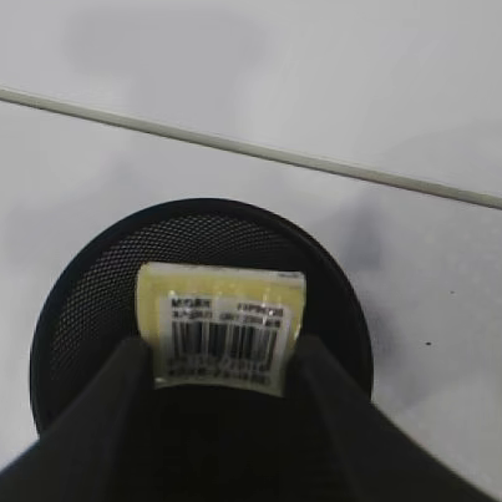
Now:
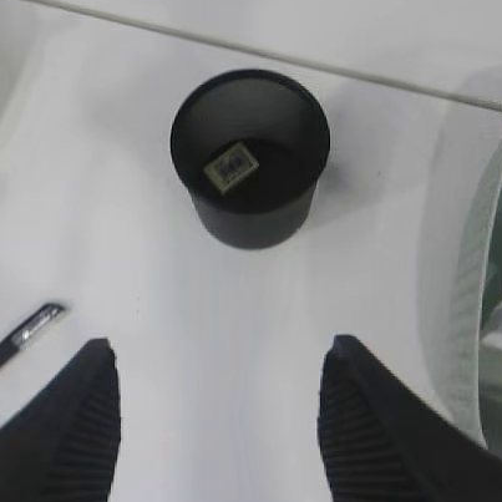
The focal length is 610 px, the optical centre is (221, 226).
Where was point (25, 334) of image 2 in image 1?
out of view
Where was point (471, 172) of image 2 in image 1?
out of view
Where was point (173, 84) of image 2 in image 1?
[88, 194]
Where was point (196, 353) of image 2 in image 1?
out of view
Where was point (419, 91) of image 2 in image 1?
[477, 202]
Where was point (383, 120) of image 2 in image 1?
[425, 249]
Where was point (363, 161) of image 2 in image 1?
[399, 318]
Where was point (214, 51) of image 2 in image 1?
[153, 143]
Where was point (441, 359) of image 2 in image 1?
out of view
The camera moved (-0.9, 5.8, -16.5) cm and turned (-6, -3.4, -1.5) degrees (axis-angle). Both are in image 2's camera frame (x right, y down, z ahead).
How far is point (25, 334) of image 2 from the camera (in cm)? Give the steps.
Match in image 1: out of view, so can't triangulate
Estimated depth ≈ 40.2 cm
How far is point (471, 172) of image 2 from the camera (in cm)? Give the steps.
Match in image 1: out of view, so can't triangulate
Estimated depth ≈ 40.5 cm
